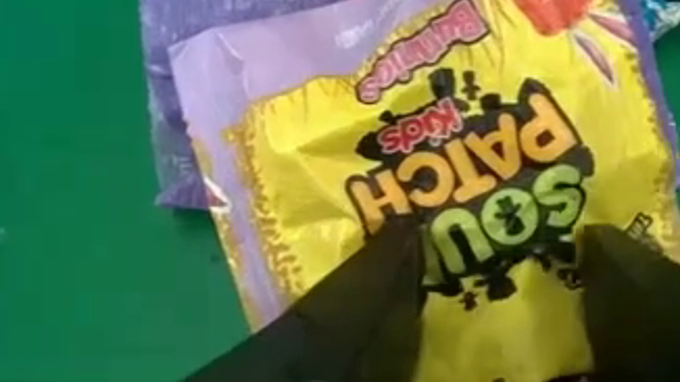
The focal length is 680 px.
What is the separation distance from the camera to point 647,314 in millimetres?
76

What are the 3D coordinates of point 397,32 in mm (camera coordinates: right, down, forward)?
(9, -26, 107)

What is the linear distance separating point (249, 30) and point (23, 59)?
5.2cm

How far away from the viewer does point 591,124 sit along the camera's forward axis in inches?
3.85

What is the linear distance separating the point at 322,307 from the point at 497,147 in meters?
0.041

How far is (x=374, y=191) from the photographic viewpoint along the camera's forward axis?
0.106 metres

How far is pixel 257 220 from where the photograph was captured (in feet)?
0.354

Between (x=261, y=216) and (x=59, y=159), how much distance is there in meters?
0.044

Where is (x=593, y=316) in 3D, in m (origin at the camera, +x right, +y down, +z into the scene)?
(0.037, 0.018, 0.096)

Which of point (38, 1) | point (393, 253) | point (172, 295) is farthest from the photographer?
point (38, 1)

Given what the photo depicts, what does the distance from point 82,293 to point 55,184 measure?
22mm

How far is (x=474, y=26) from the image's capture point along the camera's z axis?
104 mm

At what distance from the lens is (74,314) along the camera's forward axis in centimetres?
11.4

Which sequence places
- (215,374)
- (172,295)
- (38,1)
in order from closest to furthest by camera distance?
(215,374)
(172,295)
(38,1)

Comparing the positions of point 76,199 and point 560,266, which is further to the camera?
point 76,199

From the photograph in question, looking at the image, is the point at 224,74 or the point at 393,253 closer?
the point at 393,253

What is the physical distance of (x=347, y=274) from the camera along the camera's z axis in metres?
0.085

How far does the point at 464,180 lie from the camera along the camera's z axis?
102mm

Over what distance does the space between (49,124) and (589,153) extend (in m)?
0.097

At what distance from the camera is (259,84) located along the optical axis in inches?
4.47

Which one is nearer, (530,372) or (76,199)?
(530,372)

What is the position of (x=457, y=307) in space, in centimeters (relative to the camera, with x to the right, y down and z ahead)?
(1.8, 1.8, 10.3)

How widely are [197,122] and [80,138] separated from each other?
0.092 ft
